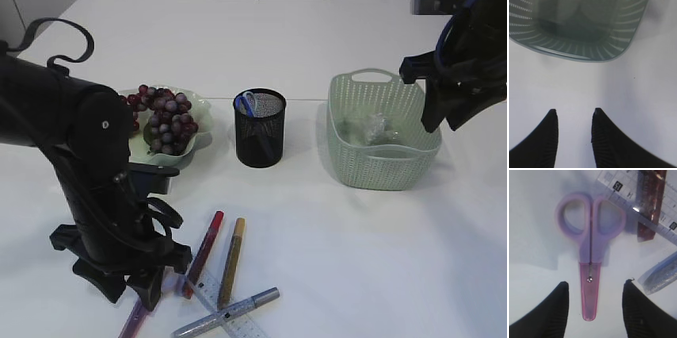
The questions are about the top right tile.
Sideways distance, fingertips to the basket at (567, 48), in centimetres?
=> left: 0.6
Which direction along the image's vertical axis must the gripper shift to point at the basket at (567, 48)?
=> up
